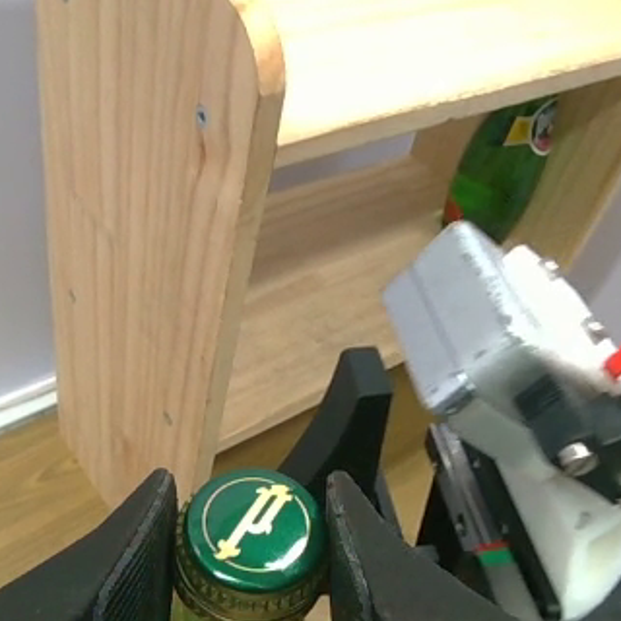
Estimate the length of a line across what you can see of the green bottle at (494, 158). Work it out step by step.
Actual size ≈ 6.1 cm
Edge pixels: (468, 148), (538, 177)
Size in pixels = √((538 − 468)² + (177 − 148)²) = 76 px
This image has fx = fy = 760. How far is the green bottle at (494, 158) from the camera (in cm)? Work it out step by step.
Distance = focal length × actual size / size in pixels = 760 × 6.1 / 76 = 61.0 cm
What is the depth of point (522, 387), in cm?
13.0
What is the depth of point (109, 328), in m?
0.52
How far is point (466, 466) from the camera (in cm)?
19.3
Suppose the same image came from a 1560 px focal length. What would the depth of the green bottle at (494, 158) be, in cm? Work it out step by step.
Distance = focal length × actual size / size in pixels = 1560 × 6.1 / 76 = 125.2 cm
